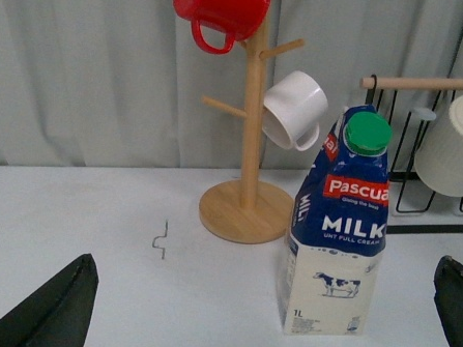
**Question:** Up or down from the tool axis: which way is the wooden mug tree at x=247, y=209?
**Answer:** down

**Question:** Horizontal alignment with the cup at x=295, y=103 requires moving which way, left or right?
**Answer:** right

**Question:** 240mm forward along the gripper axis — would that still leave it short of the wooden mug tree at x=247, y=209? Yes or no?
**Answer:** yes

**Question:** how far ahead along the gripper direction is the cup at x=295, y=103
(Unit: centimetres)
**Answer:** 36.7

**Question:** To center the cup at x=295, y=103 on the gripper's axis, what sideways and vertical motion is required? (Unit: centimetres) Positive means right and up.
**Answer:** [7.7, -9.7]

